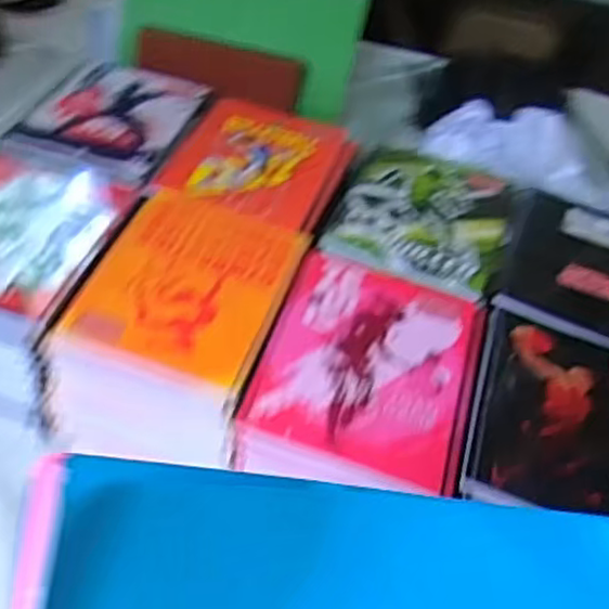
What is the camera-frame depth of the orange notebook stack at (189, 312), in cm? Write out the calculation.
Edges: (207, 201), (113, 455)
True span parallel to the image plane ~ 23.0 cm
Span in the image = sqrt((207 - 113)**2 + (455 - 201)**2) = 271 px
Focal length ~ 770 px
Distance = focal length * true span / span in the image = 770 * 23.0 / 271 = 65.4 cm
